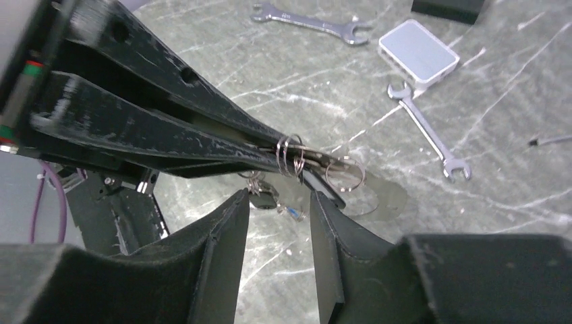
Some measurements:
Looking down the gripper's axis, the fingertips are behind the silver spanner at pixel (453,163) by 16.4 cm.
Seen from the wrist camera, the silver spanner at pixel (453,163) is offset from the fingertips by 22.0 cm right.
